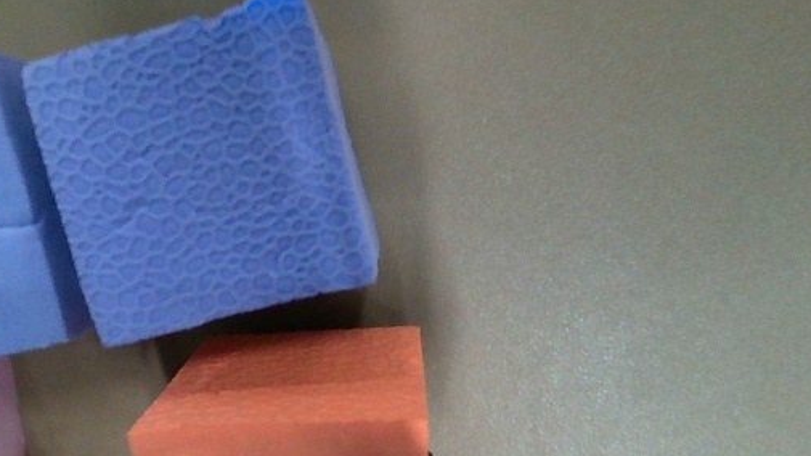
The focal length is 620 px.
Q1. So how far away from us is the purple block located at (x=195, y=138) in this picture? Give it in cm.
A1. ~11.9 centimetres

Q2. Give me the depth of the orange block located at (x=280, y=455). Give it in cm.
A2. ~11.4 centimetres

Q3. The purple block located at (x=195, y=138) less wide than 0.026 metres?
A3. No

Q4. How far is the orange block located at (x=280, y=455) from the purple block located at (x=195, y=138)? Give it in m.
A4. ~0.062 metres

